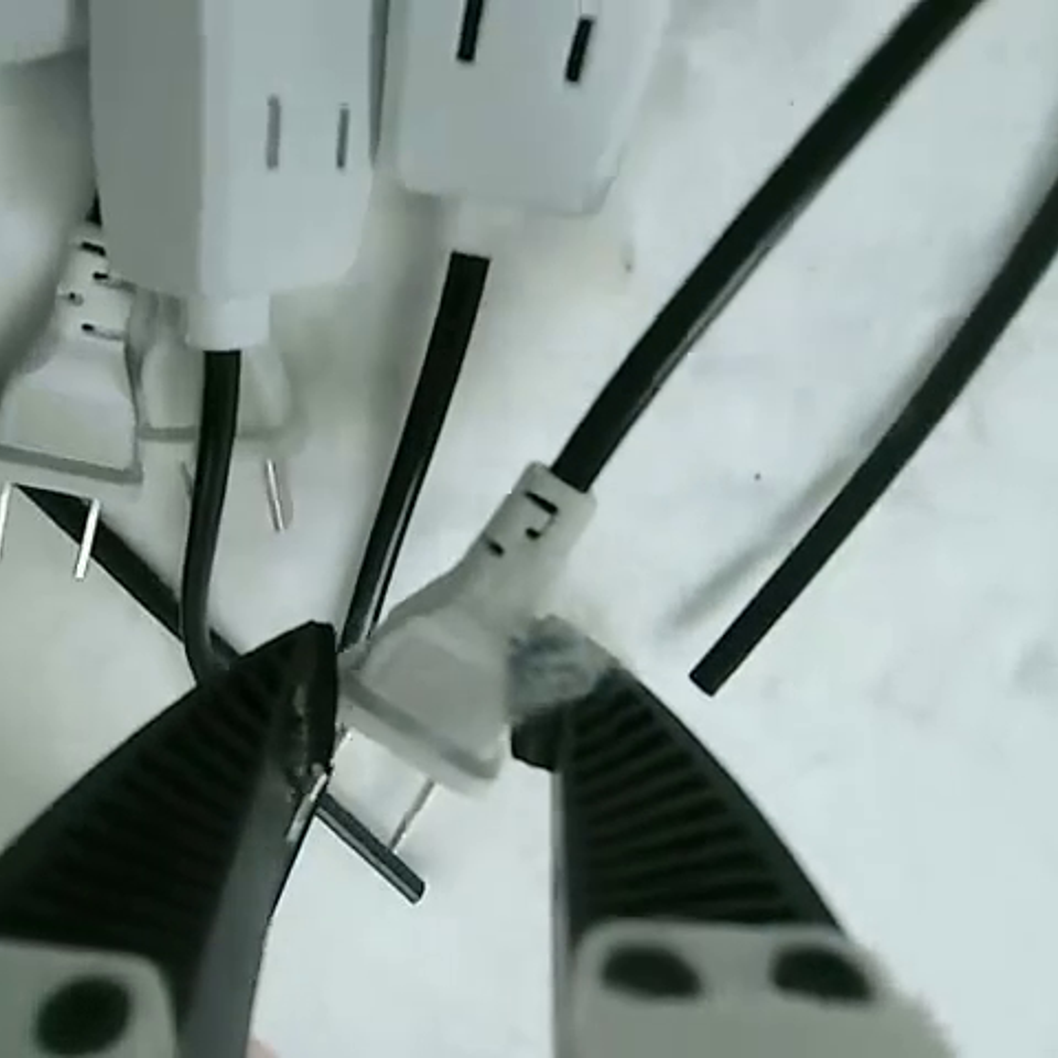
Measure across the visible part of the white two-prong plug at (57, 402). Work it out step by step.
Physical size ~ 1.9 cm
Edge pixels: (9, 379), (137, 442)
Size in pixels = sqrt((137 - 9)**2 + (442 - 379)**2) = 143 px
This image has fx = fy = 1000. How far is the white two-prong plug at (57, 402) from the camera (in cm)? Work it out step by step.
Distance from the camera = focal length * physical size / size in pixels = 1000 * 1.9 / 143 = 13.3 cm
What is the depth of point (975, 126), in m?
0.129
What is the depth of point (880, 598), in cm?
16.3
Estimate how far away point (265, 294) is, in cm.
11.8
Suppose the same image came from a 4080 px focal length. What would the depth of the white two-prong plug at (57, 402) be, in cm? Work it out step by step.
Distance from the camera = focal length * physical size / size in pixels = 4080 * 1.9 / 143 = 54.2 cm
